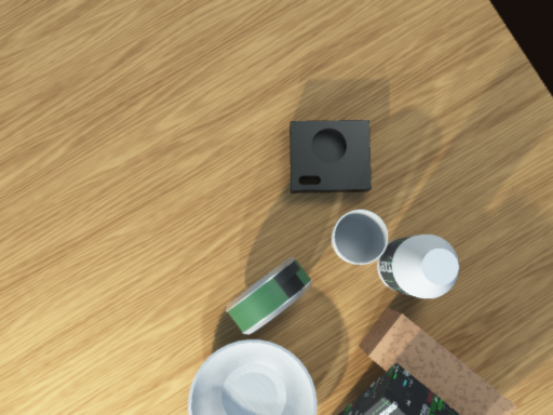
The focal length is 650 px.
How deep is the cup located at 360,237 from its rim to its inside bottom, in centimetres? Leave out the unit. 6.2
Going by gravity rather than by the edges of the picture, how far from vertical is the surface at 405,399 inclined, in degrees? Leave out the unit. 37
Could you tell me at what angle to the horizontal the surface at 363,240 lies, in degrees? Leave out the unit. 0
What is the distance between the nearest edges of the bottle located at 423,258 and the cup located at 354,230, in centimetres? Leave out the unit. 0.6
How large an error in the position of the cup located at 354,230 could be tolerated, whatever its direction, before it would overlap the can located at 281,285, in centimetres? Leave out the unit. 3.5
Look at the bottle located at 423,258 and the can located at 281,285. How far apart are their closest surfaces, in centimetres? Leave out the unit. 7.2
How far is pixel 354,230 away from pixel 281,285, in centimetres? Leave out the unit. 12.4
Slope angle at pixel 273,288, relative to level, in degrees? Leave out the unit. 13
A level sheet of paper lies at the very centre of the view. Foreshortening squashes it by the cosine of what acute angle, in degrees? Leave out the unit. 5
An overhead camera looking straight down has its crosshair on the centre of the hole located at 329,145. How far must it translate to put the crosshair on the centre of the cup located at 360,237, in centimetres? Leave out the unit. 9.8
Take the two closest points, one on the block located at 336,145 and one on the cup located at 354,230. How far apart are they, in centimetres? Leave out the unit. 2.5
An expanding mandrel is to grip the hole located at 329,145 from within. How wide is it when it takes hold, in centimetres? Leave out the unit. 3.6
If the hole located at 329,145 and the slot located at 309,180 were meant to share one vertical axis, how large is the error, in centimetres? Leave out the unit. 4.1
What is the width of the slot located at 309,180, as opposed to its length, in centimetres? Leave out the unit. 1.0
